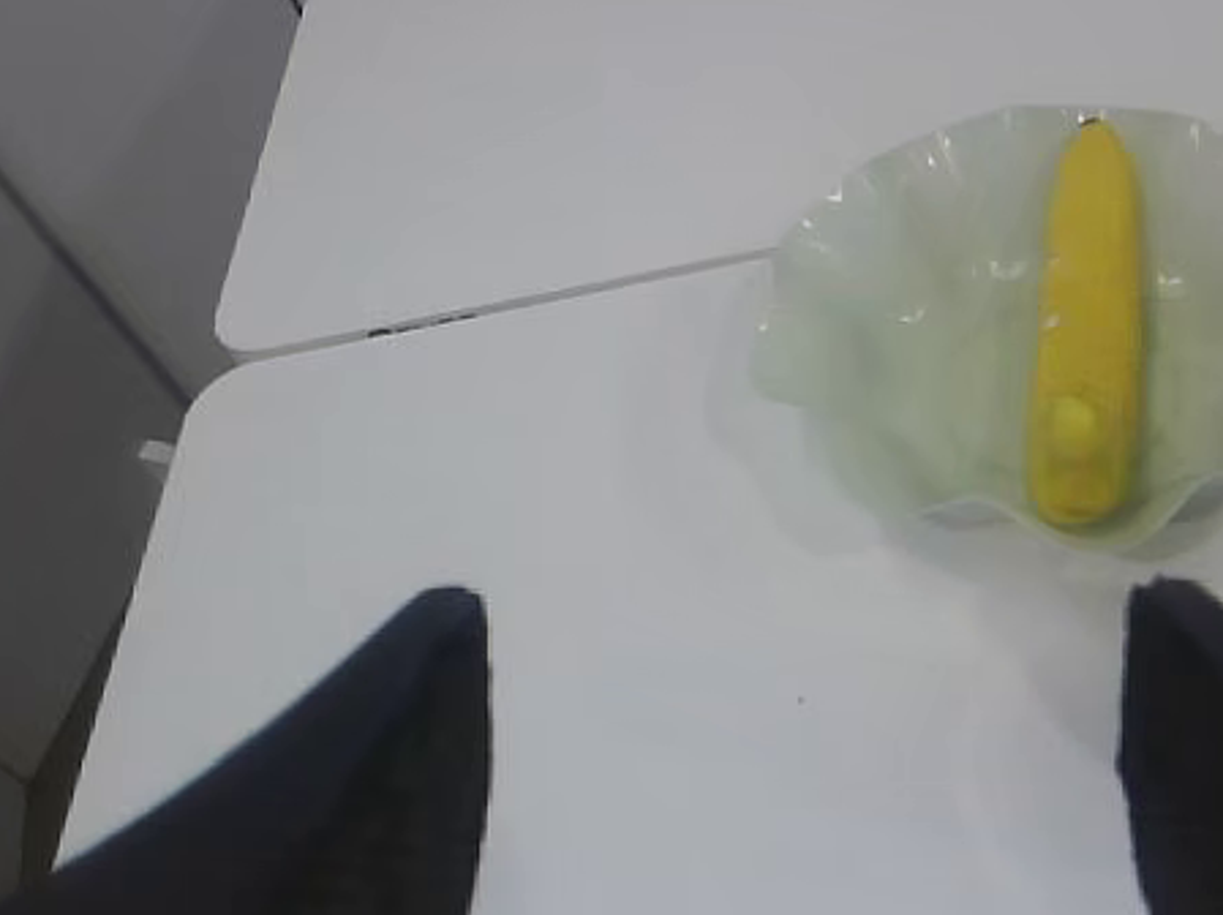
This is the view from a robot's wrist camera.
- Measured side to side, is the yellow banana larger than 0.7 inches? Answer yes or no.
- Yes.
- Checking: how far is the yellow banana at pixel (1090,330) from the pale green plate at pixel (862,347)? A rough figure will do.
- About 4 inches.
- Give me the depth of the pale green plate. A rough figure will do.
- About 21 inches.
